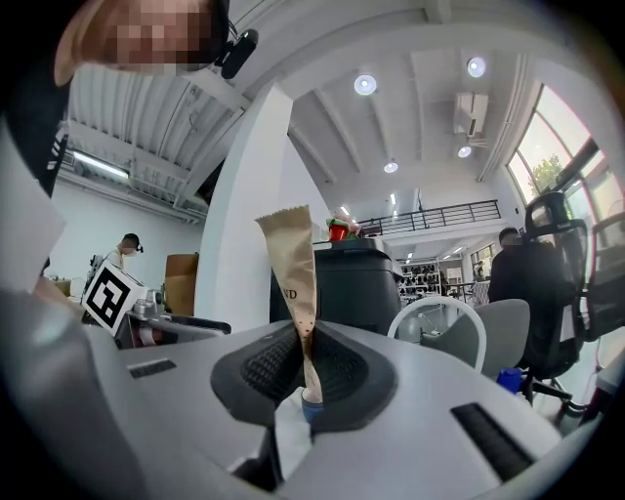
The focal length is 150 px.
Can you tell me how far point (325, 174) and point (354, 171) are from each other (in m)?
1.29

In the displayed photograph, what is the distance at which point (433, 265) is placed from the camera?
184.74 inches

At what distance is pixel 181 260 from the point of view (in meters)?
1.11

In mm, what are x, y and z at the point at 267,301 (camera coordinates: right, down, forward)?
(-189, 228, 589)

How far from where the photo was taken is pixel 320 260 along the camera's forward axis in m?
0.60

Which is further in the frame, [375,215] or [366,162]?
[375,215]

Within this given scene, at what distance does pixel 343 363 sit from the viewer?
2.79 inches

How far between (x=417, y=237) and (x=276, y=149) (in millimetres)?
5718

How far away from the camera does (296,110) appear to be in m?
3.56

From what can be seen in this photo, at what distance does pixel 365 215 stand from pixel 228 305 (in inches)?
264.89

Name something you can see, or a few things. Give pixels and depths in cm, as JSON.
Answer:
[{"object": "brown wrapper", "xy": [294, 283], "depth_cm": 8.4}]

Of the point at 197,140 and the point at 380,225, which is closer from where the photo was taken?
the point at 197,140

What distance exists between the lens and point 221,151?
1501 mm

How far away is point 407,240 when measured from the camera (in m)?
4.97

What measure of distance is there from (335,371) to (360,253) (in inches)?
19.58

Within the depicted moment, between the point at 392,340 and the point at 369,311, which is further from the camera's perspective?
the point at 369,311

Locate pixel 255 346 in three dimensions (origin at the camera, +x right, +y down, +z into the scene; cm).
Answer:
(-3.0, 5.2, 6.7)

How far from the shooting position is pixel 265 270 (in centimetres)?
60.6
